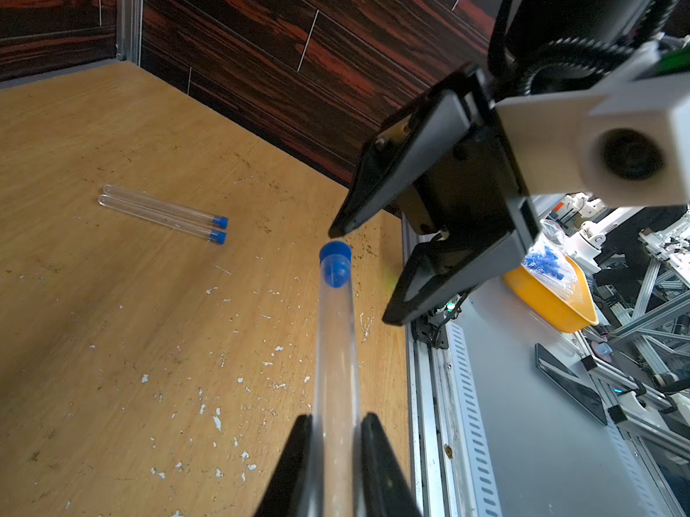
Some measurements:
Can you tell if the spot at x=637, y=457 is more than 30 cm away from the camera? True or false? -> True
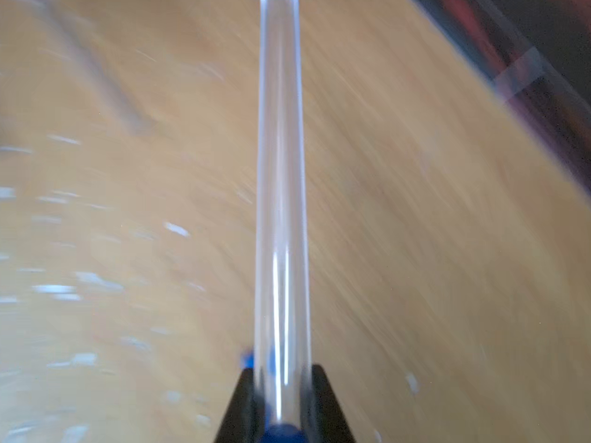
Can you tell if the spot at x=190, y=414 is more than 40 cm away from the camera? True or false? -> False
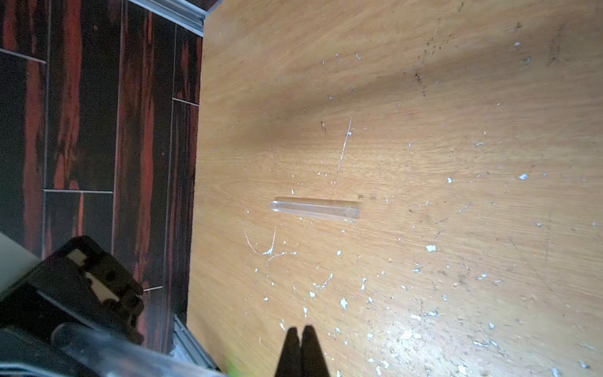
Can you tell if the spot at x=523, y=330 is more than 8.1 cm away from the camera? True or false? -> True
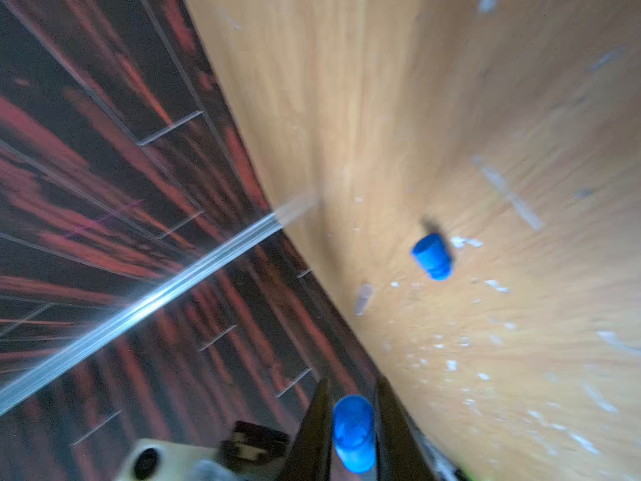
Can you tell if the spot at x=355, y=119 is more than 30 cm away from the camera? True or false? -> False
